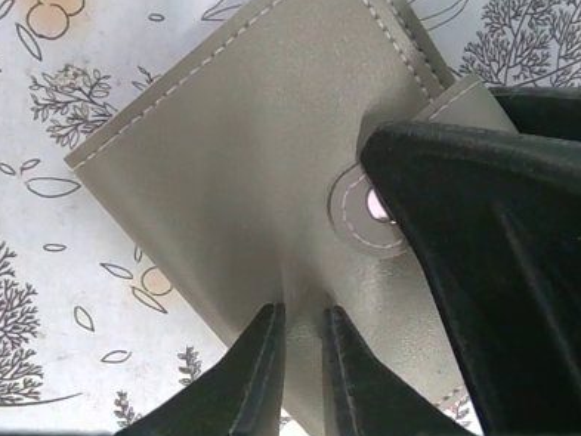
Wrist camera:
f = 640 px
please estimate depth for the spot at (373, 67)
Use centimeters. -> 13.2 cm.
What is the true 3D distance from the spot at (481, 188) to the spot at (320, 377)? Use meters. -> roughly 0.065 m
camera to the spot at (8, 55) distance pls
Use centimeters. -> That's 13.8 cm.
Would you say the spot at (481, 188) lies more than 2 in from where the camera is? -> yep
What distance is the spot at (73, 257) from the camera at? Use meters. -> Its depth is about 0.148 m.
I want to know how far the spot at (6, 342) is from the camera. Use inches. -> Somewhere near 5.9 in.
